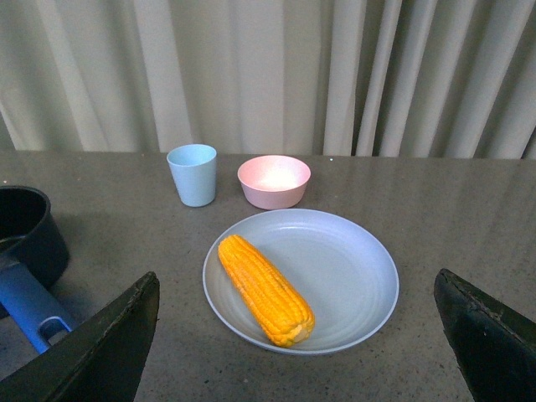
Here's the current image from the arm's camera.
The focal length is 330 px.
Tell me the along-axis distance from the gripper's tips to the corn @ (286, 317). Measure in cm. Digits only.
14.1

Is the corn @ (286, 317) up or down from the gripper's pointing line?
down

